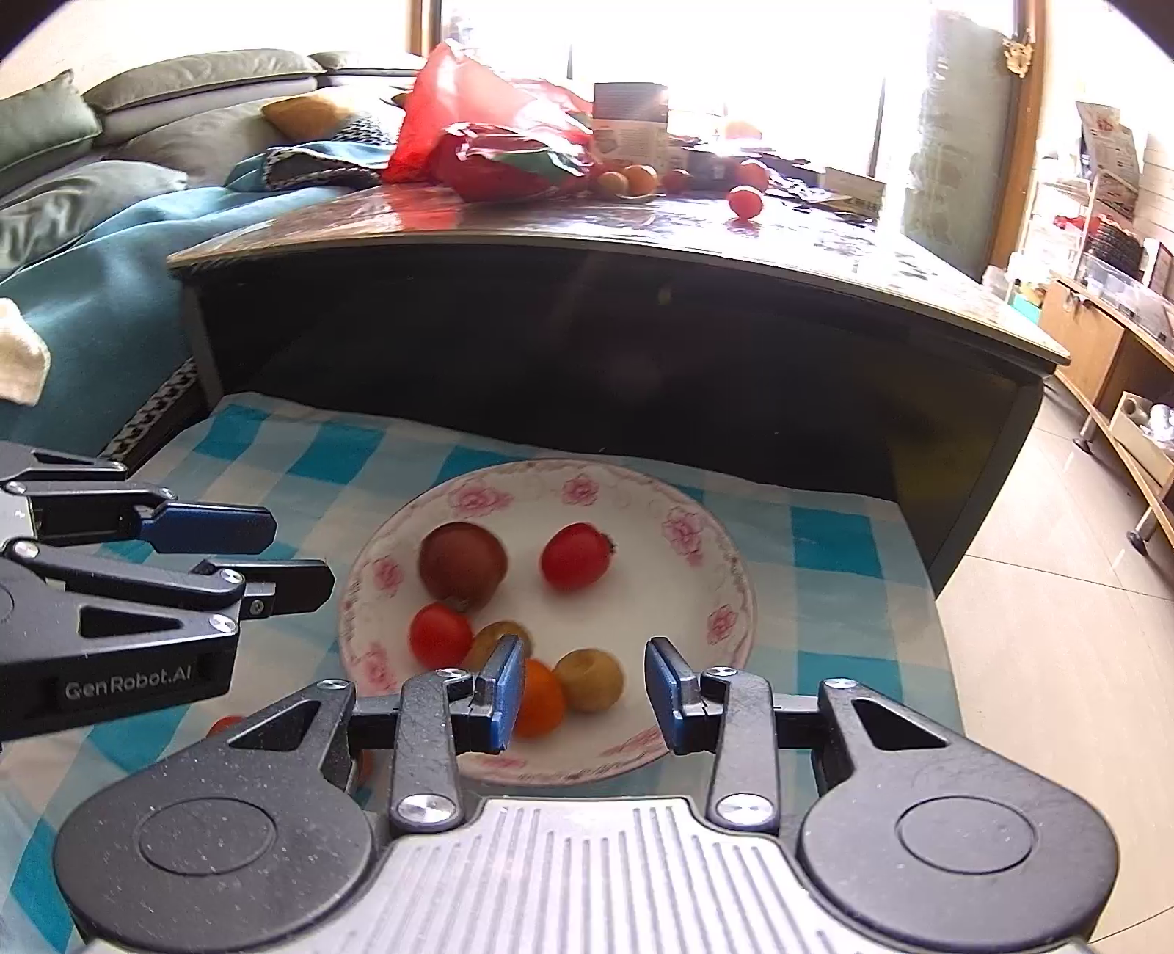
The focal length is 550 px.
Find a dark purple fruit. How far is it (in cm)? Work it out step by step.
Location: (463, 562)
Endpoints: (421, 544), (499, 585)
Size in pixels = √((499 - 421)² + (585 - 544)²) = 88 px
Physical size ≈ 4.0 cm
Depth = focal length × physical size / size in pixels = 550 × 4.0 / 88 = 25.0 cm
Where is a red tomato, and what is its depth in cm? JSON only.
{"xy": [745, 202], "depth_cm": 35.4}
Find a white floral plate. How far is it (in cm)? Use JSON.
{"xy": [698, 580], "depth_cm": 25.3}
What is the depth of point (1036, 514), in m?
0.789
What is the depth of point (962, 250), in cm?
193.0
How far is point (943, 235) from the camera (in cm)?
193.1
